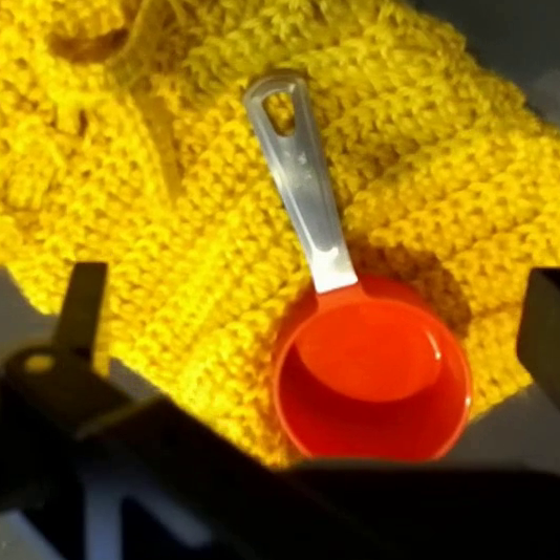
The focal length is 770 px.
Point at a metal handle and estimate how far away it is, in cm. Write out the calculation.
Location: (296, 159)
Edges: (270, 74), (327, 291)
Apparent span = √((327 − 270)² + (291 − 74)²) = 224 px
True span ≈ 7.1 cm
Depth = focal length × true span ÷ apparent span = 770 × 7.1 ÷ 224 = 24.4 cm
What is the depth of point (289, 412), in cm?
26.0
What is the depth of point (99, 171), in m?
0.250
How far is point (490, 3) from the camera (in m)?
0.246
